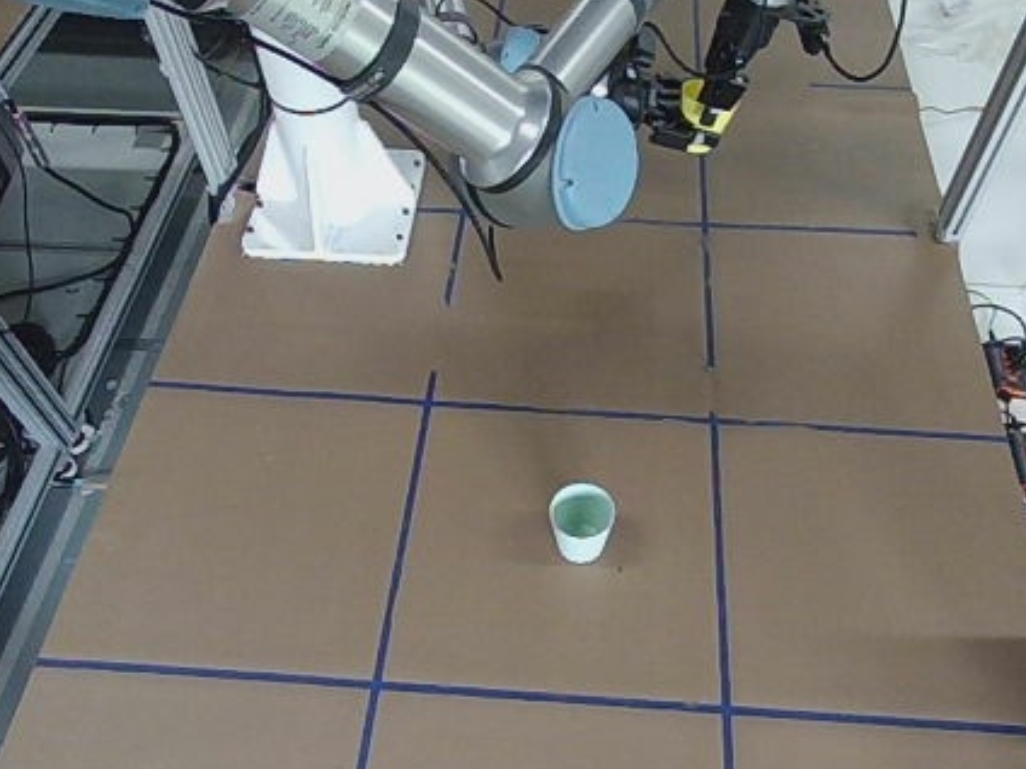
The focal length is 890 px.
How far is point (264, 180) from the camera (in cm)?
145.1
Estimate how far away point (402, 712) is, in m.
1.004
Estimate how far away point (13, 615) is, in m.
1.971
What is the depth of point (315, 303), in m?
1.360
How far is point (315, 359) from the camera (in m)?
1.296
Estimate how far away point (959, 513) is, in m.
1.152
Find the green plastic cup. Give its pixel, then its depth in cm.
(581, 513), 112.2 cm
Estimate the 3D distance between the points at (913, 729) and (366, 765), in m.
0.605
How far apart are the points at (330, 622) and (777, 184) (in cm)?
103.1
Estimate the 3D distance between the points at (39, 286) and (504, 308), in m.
1.602
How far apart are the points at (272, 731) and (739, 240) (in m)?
0.999
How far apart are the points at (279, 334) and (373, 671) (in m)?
0.548
